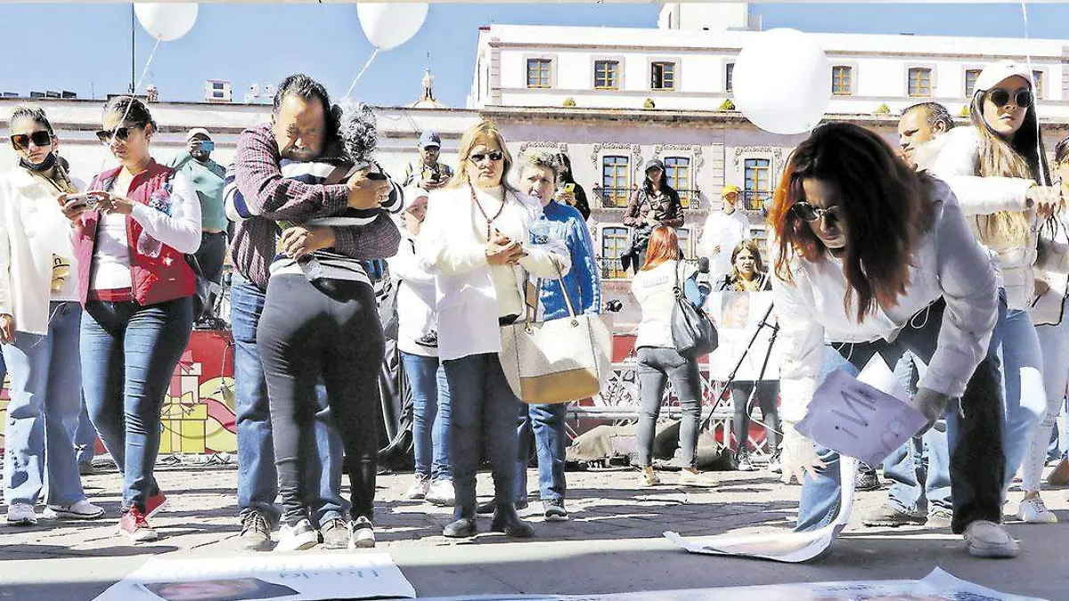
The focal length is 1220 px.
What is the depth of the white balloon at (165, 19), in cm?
466.0
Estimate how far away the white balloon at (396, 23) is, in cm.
462.1
